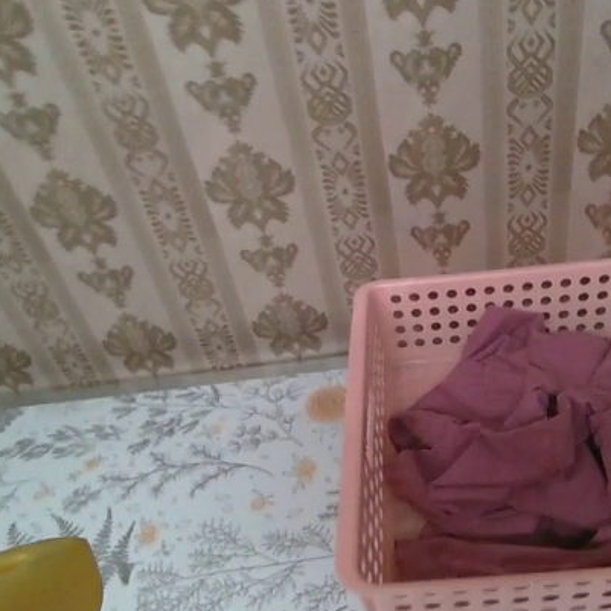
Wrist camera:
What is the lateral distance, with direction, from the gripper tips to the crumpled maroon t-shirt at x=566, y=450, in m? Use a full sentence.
The sideways correction needed to align the end effector with the crumpled maroon t-shirt at x=566, y=450 is 0.105 metres right.
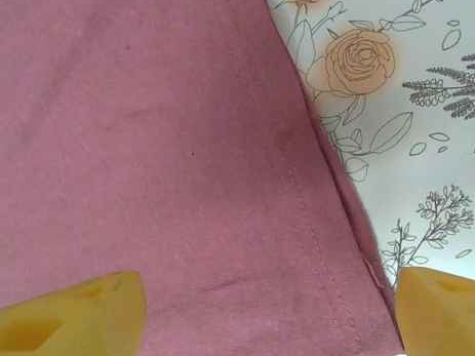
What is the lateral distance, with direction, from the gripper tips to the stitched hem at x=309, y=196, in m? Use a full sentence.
The sideways correction needed to align the end effector with the stitched hem at x=309, y=196 is 0.016 metres right.
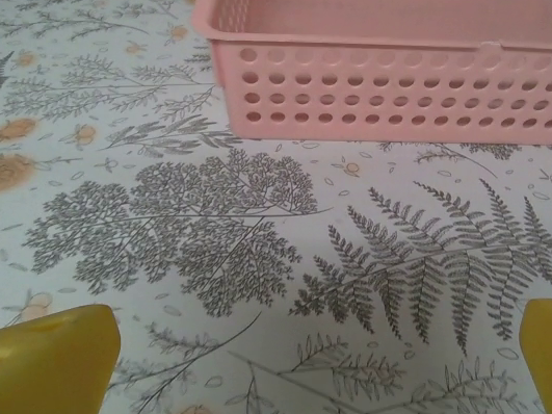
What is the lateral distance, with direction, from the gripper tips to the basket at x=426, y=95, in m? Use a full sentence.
The sideways correction needed to align the end effector with the basket at x=426, y=95 is 0.066 metres right.
